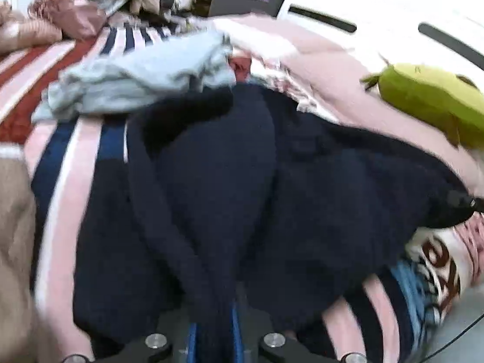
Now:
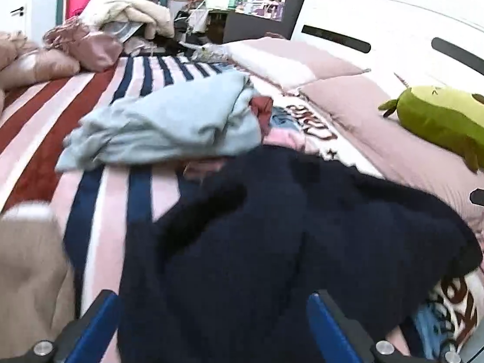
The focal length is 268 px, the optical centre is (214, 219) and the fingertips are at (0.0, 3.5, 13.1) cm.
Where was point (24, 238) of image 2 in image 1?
out of view
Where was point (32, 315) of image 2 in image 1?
out of view
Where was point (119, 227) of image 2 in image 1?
[88, 167]
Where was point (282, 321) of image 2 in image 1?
[255, 264]
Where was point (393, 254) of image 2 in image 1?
[373, 203]
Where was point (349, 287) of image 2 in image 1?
[326, 230]
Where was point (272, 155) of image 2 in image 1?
[245, 92]
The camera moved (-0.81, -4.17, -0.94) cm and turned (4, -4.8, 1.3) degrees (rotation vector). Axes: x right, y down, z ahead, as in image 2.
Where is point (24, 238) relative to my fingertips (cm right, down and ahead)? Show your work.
Match in image 1: out of view, so can't triangulate
Depth ≈ 19.7 cm
Right of the camera ≈ -17.2 cm
Down from the camera ≈ 1.7 cm
From the fingertips = (right, down, depth) - fingertips = (-17.2, 1.7, 19.7) - (0.0, 3.5, 13.1) = (-17.2, -1.8, 6.6) cm
Between the fingers? no
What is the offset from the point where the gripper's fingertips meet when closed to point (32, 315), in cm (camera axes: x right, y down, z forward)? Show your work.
Match in image 1: out of view, so can't triangulate
Depth ≈ 15.1 cm
Right of the camera ≈ -13.1 cm
Down from the camera ≈ 6.9 cm
From the fingertips = (right, down, depth) - fingertips = (-13.1, 6.9, 15.1) - (0.0, 3.5, 13.1) = (-13.1, 3.4, 2.0) cm
Between the fingers? no
